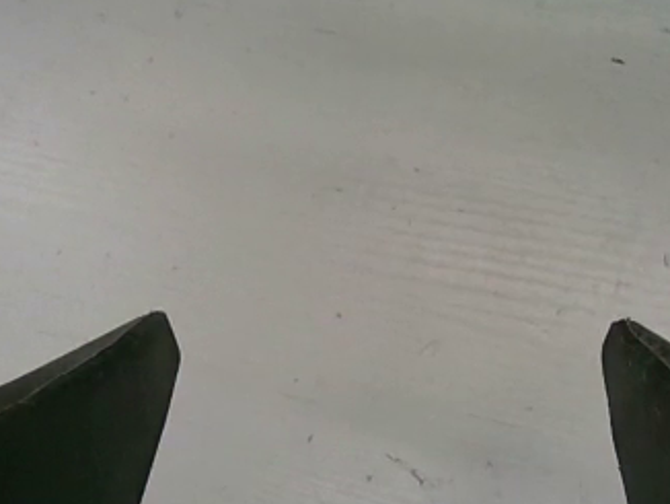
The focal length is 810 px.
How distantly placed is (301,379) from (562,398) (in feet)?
0.30

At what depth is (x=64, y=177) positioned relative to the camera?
0.31 meters

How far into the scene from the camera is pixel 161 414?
0.486ft

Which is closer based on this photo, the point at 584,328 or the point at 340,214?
the point at 584,328

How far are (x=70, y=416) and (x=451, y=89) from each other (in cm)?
21.1

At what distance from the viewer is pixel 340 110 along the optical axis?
0.972 feet

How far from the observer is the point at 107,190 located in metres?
0.31

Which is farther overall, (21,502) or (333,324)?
(333,324)

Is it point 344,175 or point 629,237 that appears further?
point 344,175

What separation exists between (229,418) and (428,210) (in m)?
0.10

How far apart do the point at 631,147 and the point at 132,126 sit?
18.3cm

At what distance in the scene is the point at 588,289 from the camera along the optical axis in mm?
270

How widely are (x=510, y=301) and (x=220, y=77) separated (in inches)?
5.34

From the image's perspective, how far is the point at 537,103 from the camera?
282mm

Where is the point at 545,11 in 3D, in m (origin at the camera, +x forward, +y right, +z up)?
(0.286, 0.077, 0.088)

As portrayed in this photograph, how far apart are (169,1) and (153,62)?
2.5cm

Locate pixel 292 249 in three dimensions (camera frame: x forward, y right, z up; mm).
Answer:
(292, -14, 1)

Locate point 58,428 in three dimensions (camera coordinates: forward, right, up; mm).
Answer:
(107, -35, -23)

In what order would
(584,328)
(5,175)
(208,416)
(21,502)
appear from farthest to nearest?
(5,175)
(208,416)
(584,328)
(21,502)

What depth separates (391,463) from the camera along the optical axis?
27.5 centimetres

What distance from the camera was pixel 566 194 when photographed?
0.906 feet

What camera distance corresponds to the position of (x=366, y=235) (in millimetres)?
288

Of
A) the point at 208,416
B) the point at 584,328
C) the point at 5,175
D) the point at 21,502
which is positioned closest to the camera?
the point at 21,502
